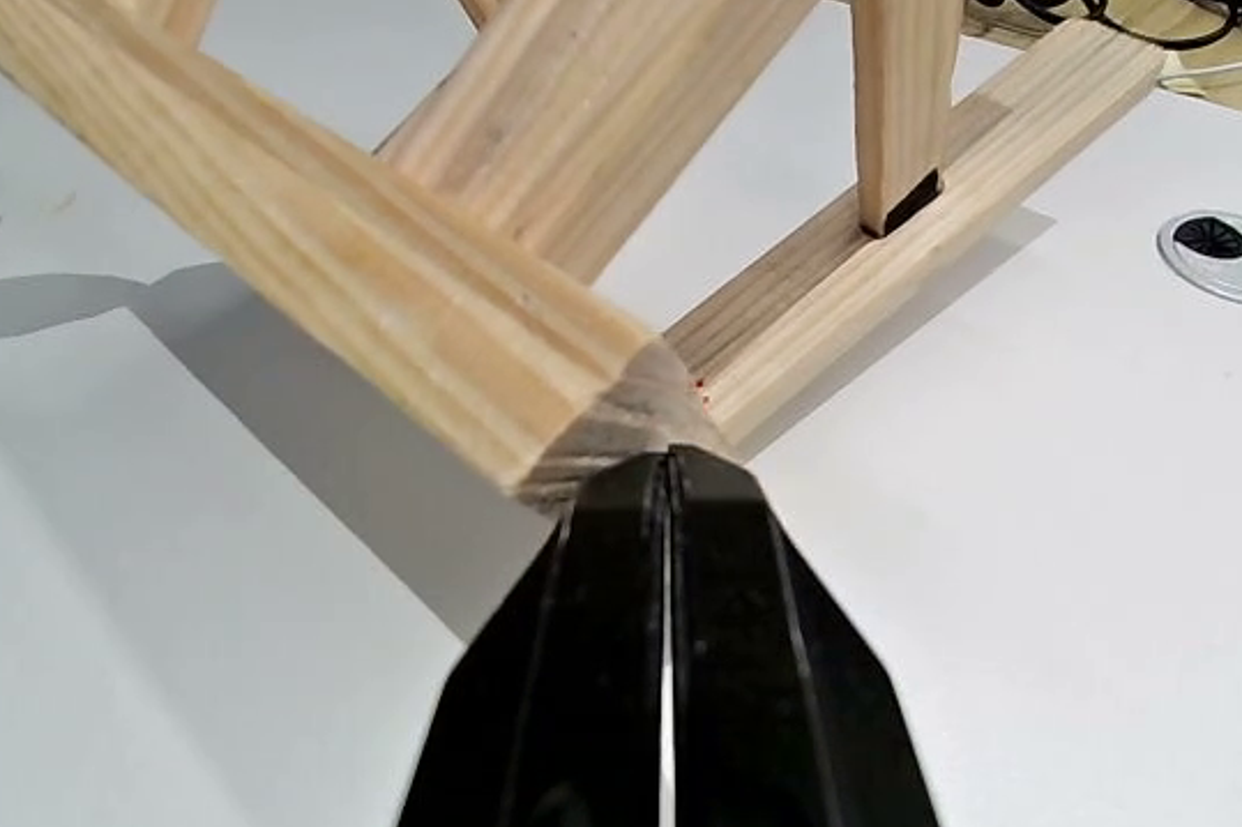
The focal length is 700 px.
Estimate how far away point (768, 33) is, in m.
0.120
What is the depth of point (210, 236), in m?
0.130
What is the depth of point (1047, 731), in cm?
17.3
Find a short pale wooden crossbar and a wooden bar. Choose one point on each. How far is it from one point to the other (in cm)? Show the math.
Short pale wooden crossbar: at (438, 256), depth ≈ 10.7 cm
Wooden bar: at (535, 381), depth ≈ 9.7 cm
Difference in the image plane ≈ 2.6 cm
Depth difference = 10.7 - 9.7 = 1.0 cm
Distance = sqrt(difference in the image plane^2 + depth difference^2) = sqrt(2.6^2 + 1.0^2) = 2.8 cm
